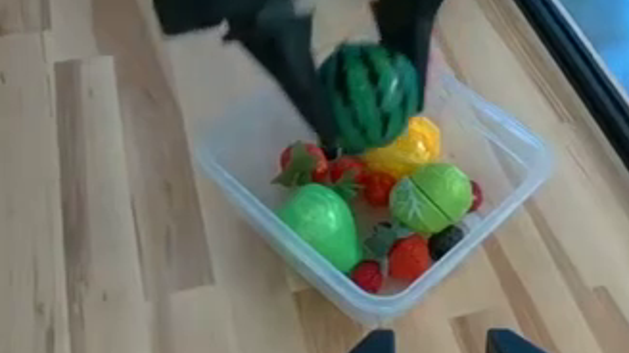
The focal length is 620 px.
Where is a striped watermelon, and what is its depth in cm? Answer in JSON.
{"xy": [367, 73], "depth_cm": 35.8}
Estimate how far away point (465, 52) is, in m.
0.554
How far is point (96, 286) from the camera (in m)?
0.387
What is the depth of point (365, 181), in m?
0.423
